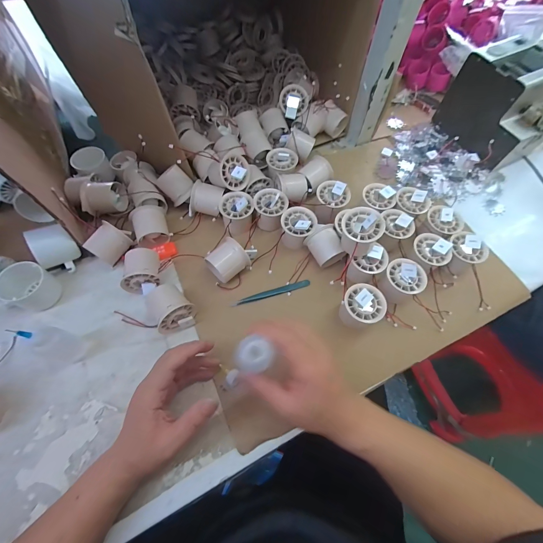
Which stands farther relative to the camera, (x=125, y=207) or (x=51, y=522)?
(x=125, y=207)

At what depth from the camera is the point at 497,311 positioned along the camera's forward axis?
42.1 cm

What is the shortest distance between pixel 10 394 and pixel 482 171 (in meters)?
0.88

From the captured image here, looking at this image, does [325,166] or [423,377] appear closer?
[325,166]

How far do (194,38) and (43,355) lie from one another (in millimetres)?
708

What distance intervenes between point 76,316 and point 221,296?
0.717ft

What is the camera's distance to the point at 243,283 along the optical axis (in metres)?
0.43

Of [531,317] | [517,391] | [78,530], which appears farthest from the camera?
[517,391]

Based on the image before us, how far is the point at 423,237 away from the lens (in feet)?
1.40

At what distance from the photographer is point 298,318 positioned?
416 millimetres

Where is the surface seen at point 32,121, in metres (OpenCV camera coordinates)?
(-0.350, -0.219, 0.397)

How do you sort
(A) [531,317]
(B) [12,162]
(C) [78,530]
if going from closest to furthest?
(C) [78,530], (B) [12,162], (A) [531,317]

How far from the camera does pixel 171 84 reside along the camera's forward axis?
543 mm

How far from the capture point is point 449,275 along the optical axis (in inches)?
17.30

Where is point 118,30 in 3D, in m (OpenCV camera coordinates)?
(-0.165, -0.259, 0.292)

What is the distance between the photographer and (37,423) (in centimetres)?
33.7

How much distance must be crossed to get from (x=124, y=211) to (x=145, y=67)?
0.746 ft

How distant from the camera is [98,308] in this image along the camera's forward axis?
0.41 meters

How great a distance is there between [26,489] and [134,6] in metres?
0.80

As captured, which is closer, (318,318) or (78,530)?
(78,530)

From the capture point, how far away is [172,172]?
17.65 inches

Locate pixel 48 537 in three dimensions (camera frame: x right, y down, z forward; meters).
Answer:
(-0.205, 0.245, 0.250)

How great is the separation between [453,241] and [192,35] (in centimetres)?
70.4
